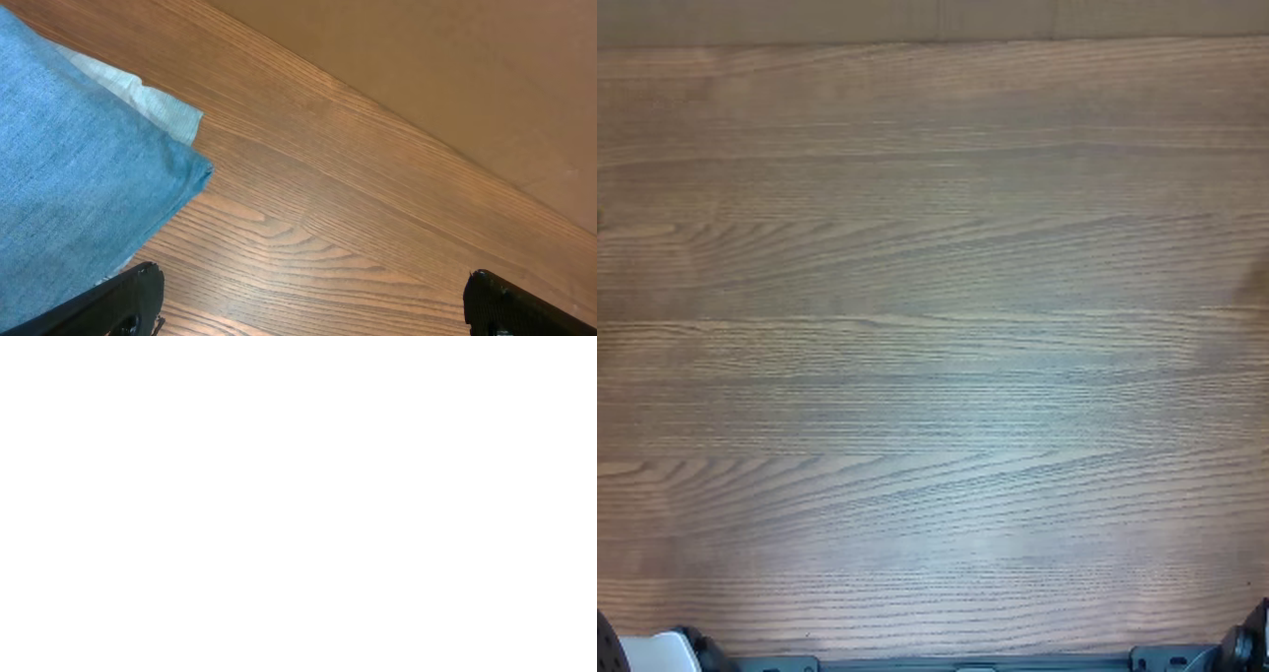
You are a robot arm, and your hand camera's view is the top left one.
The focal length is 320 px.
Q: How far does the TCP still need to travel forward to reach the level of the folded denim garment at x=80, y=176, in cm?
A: 17 cm
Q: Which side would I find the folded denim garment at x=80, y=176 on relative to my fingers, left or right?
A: left
